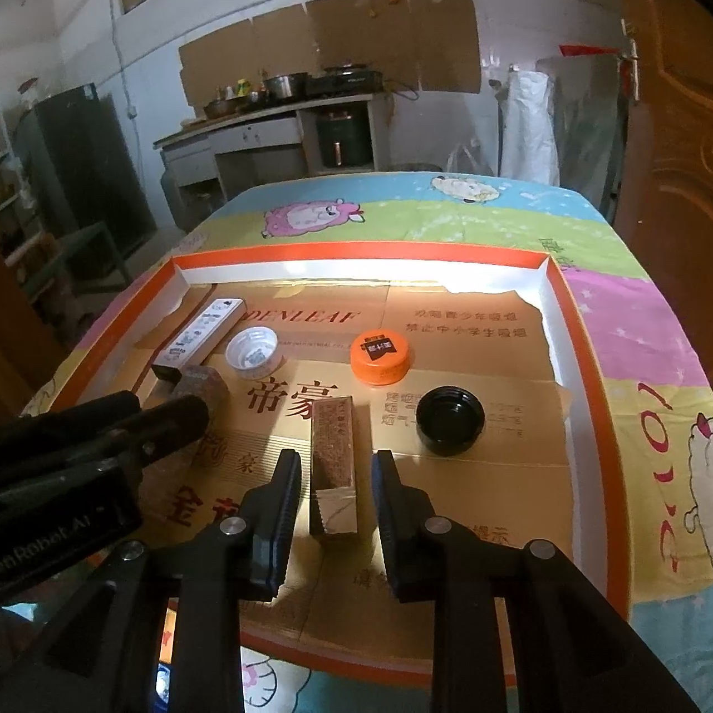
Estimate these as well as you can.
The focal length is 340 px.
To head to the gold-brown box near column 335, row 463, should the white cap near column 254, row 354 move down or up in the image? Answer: down
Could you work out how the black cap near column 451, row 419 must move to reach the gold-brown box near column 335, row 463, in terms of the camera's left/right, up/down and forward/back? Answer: 4.9 centimeters left / 1.5 centimeters down / 1.1 centimeters back
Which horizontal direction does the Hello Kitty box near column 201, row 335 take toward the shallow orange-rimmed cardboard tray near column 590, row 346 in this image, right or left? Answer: right
